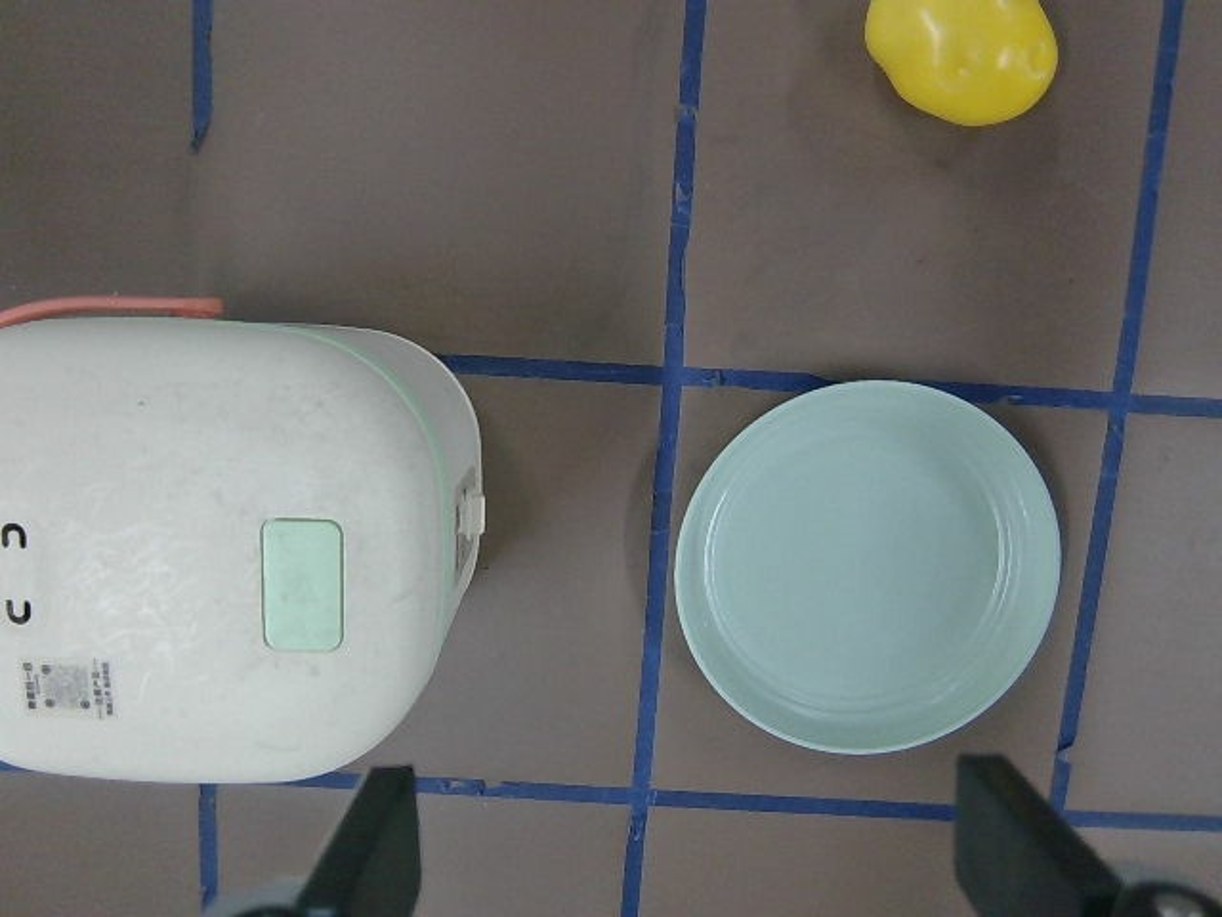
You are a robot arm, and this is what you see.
- the small green latch button width, estimated: 25mm
- est. length of the small green latch button: 44mm
